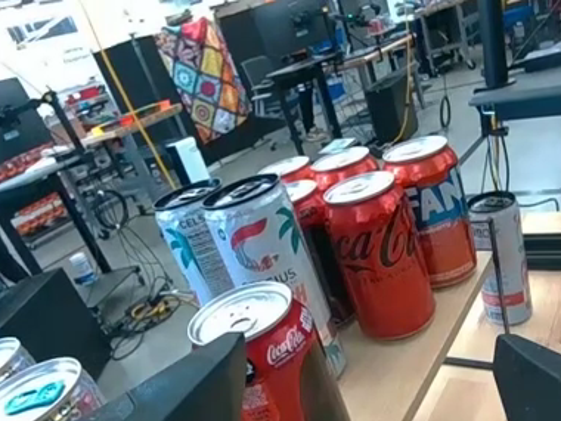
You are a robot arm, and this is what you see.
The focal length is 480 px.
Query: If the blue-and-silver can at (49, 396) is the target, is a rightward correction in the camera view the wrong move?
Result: yes
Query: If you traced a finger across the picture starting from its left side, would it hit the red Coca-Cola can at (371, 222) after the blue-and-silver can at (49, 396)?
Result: yes
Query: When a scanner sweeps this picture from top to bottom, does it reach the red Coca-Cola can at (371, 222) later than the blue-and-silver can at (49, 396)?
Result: no
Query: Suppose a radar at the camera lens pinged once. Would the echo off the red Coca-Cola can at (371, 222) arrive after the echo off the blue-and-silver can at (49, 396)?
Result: yes
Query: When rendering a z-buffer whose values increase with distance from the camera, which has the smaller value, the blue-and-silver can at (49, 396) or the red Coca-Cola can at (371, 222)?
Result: the blue-and-silver can
